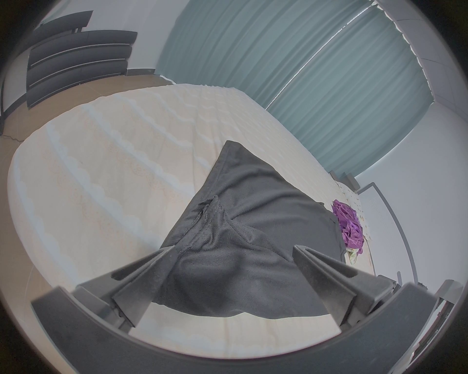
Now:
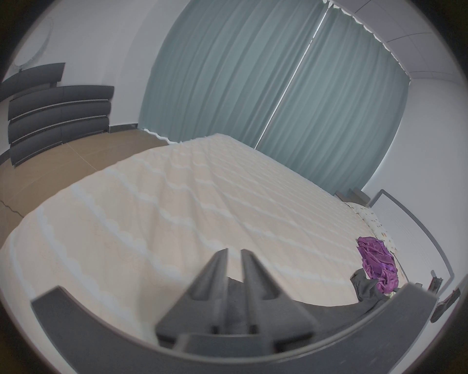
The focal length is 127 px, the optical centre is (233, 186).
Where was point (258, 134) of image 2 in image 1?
[271, 97]
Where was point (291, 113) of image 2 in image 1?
[307, 86]
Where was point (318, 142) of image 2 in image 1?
[325, 119]
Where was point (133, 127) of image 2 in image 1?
[150, 72]
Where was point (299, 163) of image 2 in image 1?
[303, 133]
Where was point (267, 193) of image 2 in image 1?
[266, 134]
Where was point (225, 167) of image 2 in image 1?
[238, 109]
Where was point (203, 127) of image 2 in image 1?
[219, 80]
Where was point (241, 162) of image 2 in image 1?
[251, 112]
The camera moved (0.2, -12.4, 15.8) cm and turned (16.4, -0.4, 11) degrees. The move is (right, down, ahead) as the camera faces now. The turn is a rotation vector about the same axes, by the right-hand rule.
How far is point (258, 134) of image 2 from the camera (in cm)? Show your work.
In image 1: (271, 97)
Lens distortion: too large to triangulate
Depth by eye: about 135.4 cm
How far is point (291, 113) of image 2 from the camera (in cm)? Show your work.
In image 1: (307, 86)
Lens distortion: too large to triangulate
Depth by eye: about 117.5 cm
